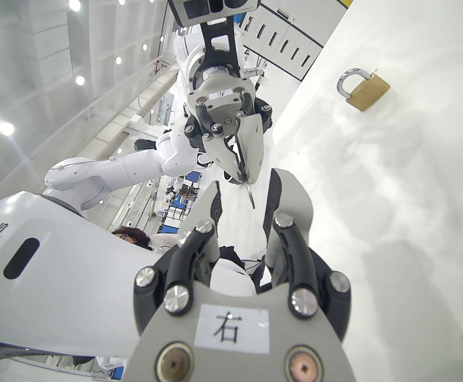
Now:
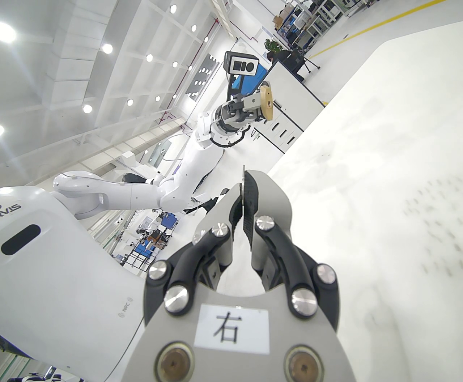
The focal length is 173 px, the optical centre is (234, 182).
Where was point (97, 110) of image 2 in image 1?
[89, 78]
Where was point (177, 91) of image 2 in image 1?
[163, 32]
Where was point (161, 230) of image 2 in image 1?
[188, 185]
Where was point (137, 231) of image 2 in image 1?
[168, 190]
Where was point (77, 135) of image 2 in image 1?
[81, 112]
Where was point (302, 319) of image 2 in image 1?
on the gripper
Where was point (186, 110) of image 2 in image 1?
[179, 52]
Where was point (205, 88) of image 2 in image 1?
hidden
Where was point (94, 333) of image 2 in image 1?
[129, 320]
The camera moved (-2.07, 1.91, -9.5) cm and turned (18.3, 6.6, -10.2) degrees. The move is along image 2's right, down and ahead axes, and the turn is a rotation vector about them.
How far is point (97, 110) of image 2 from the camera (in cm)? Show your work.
Same point in image 1: (89, 78)
Lens distortion: too large to triangulate
Depth by eye ≈ 400.7 cm
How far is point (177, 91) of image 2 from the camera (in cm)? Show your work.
Same point in image 1: (163, 32)
Lens distortion: too large to triangulate
Depth by eye ≈ 613.6 cm
